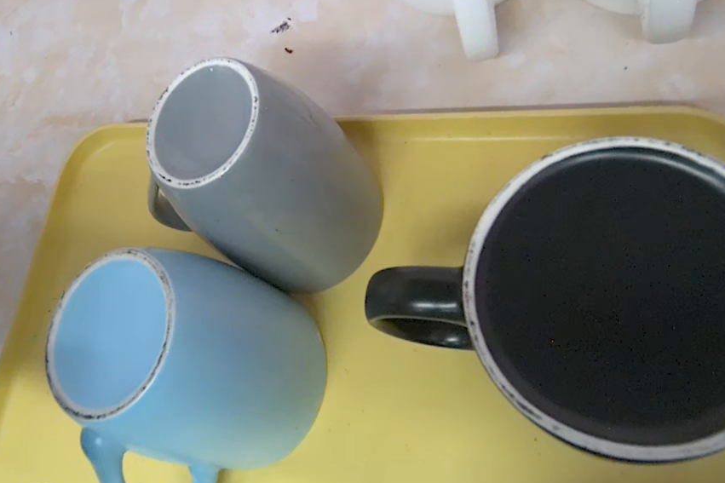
[request] If the wrist camera rolled 180 degrees about its lens axis, on which side of the matte black end mug at pixel (629, 297) would the grey mug at pixel (260, 177) appear, left or right?
[reply] right
[request] If rows were numbered upward starting from the bottom edge, which of the blue mug at pixel (186, 354) or the grey mug at pixel (260, 177) would be in a lower-numbered row?
[reply] the blue mug
[request] If this photo were flipped vertically, which side of the blue mug at pixel (186, 354) would the matte black end mug at pixel (629, 297) appear on, right or left?
[reply] right
